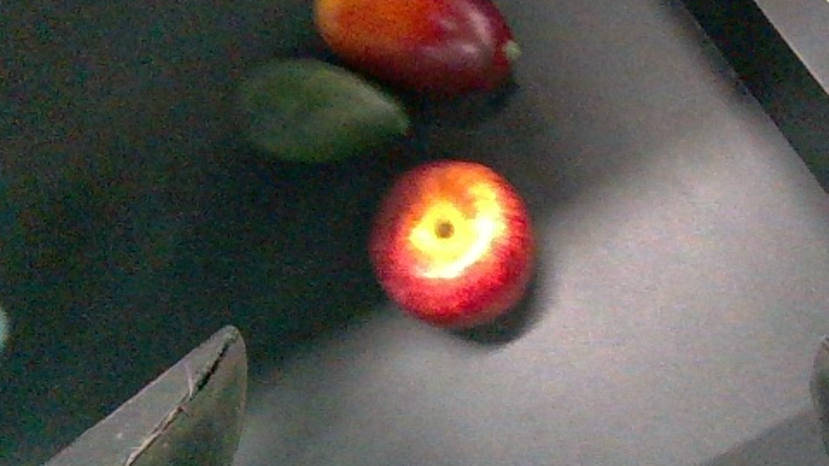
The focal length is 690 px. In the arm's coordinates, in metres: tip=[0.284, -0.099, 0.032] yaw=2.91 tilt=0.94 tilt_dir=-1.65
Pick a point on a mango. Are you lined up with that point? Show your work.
Mango: at (413, 28)
Spot straight below the gripper: (590, 450)
Gap right in the picture ≈ -0.075 m
Gap up in the picture ≈ 0.200 m
Picture right, in the arm's axes = (cos(yaw), sin(yaw)) = (cos(2.91), sin(2.91)) = (-0.973, 0.230)
Picture up, in the arm's axes = (-sin(yaw), cos(yaw)) = (-0.230, -0.973)
Move = gap right × picture right + gap up × picture up = -0.075 × (-0.973, 0.230) + 0.200 × (-0.230, -0.973) = (0.027, -0.212) m
New position = tip + move = (0.284, -0.099) + (0.027, -0.212) = (0.311, -0.311) m
Length of the move = √(0.027² + (-0.212)²) = 0.214 m
Lined up (within 0.02 m)? 0.214 ≥ 0.02, so no
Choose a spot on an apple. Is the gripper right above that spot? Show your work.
Apple: at (449, 242)
Spot straight below the gripper: (590, 450)
Gap right in the picture ≈ -0.055 m
Gap up in the picture ≈ 0.086 m
Picture right, in the arm's axes = (cos(yaw), sin(yaw)) = (cos(2.91), sin(2.91)) = (-0.973, 0.230)
Picture up, in the arm's axes = (-sin(yaw), cos(yaw)) = (-0.230, -0.973)
Move = gap right × picture right + gap up × picture up = -0.055 × (-0.973, 0.230) + 0.086 × (-0.230, -0.973) = (0.034, -0.096) m
New position = tip + move = (0.284, -0.099) + (0.034, -0.096) = (0.318, -0.195) m
Length of the move = √(0.034² + (-0.096)²) = 0.102 m
Lined up (within 0.02 m)? 0.102 ≥ 0.02, so no
